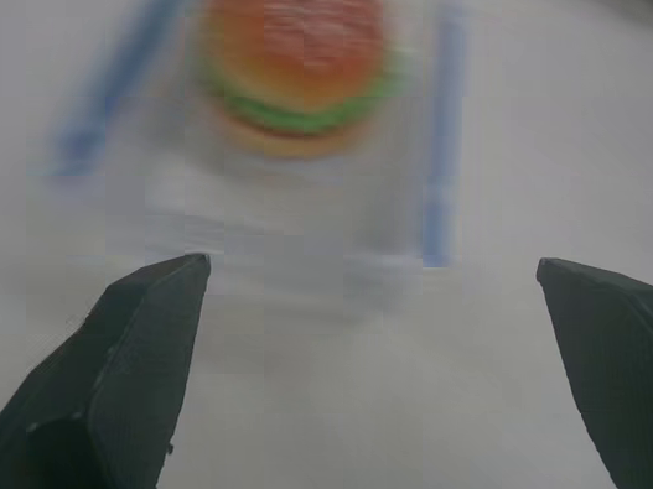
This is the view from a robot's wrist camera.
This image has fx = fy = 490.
Query: quick check: the spot at pixel (94, 357) or the spot at pixel (187, 344) closer to cam?
Result: the spot at pixel (94, 357)
Query: what depth is the spot at pixel (601, 440) at
A rough figure will do.
Result: 8 cm
Query: What's the spatial distance between the spot at pixel (94, 357) and the spot at pixel (601, 440)? A rough figure will do.
Result: 8 cm
Query: How far from the camera would you say the spot at pixel (613, 286) is? A rough figure will do.
Result: 8 cm
Query: I want to know how far the spot at pixel (300, 14) is from the camera. A rough figure will do.
Result: 20 cm
Query: Tell me the distance from the camera to the spot at pixel (138, 307). A rough figure will do.
Result: 7 cm
